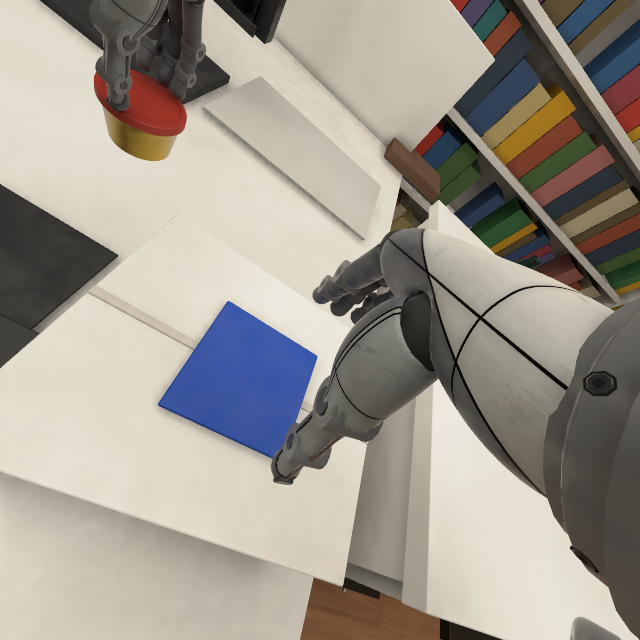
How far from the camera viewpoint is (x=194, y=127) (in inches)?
26.07

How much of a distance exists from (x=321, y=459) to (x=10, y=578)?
375 millimetres

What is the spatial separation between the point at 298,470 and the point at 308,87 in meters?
1.373

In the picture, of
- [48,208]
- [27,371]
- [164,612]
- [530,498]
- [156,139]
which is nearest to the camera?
[27,371]

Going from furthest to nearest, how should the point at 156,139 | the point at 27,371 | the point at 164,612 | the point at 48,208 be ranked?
the point at 48,208, the point at 164,612, the point at 156,139, the point at 27,371

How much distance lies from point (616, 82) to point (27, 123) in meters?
2.036

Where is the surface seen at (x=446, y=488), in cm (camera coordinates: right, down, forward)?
(18.9, 25.2, 42.2)

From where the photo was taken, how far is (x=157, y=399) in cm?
25.0

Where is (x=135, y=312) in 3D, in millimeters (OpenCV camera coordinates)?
(-175, -7, 268)

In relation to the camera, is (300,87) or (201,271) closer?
(201,271)

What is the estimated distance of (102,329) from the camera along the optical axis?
249 mm

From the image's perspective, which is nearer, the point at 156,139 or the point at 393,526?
the point at 156,139

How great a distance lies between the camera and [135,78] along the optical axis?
0.294m

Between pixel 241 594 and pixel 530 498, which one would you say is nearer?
pixel 241 594

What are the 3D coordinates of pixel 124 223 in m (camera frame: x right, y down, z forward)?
(-0.329, -0.163, 0.475)

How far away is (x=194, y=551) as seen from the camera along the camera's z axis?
0.351 meters

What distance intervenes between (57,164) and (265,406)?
526 mm

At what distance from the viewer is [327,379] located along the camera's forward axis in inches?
4.75

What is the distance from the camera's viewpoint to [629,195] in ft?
4.900

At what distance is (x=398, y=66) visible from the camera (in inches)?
42.47

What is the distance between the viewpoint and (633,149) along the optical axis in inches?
51.99

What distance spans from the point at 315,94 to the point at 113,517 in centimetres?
137.9

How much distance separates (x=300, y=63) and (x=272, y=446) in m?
1.463
